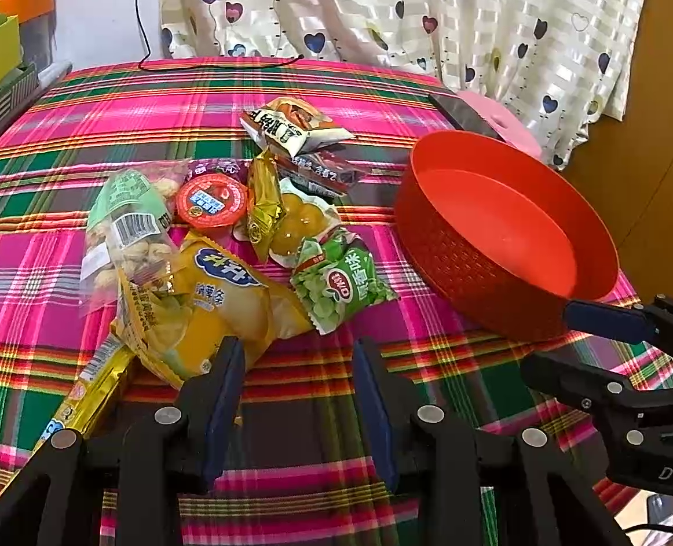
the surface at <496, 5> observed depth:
62.5 centimetres
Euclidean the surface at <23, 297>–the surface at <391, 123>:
45.1 centimetres
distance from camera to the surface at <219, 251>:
19.0 centimetres
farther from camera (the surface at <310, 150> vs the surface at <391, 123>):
the surface at <391, 123>
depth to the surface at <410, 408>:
8.5 centimetres
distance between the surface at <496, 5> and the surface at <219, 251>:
90.6 centimetres
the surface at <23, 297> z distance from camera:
17.6 centimetres
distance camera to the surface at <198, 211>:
20.7 centimetres
